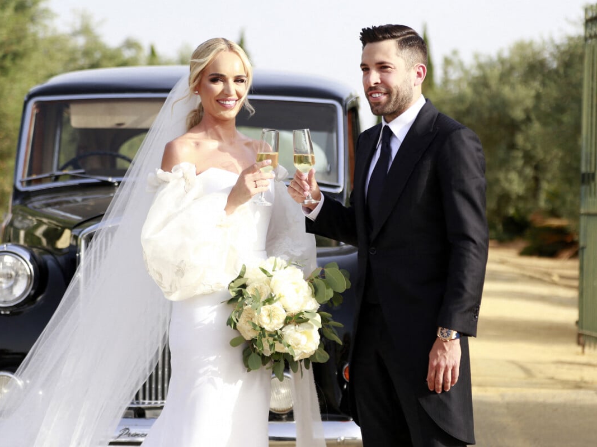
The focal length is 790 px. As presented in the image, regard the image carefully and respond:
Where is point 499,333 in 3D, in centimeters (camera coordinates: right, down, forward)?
(277, 152, 1079)

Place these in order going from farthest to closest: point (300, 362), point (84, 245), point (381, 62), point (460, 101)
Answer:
point (460, 101) > point (84, 245) > point (300, 362) > point (381, 62)

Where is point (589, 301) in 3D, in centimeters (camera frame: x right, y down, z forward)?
(297, 80, 800)

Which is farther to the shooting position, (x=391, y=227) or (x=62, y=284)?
(x=62, y=284)

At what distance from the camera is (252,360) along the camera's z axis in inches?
120

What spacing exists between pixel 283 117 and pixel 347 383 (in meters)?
1.90

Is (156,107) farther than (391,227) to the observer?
Yes

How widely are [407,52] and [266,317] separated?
43.2 inches

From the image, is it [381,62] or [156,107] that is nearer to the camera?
[381,62]

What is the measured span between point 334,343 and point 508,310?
10.1 meters

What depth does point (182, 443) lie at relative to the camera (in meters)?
3.08

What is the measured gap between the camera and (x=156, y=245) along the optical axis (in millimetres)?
3074

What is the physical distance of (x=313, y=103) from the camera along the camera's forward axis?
16.4ft

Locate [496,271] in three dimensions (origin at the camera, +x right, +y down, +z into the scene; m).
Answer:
(5.41, 1.31, 21.51)

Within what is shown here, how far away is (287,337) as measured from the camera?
2973 millimetres

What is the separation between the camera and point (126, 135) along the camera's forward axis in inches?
201

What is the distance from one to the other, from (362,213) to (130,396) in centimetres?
139

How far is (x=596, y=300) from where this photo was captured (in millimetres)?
7882

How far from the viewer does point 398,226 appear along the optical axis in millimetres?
2825

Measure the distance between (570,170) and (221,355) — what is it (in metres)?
11.2

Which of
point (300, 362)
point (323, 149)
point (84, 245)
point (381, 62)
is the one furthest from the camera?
point (323, 149)

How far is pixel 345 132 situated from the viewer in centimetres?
502

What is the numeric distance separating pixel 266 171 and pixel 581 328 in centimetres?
629
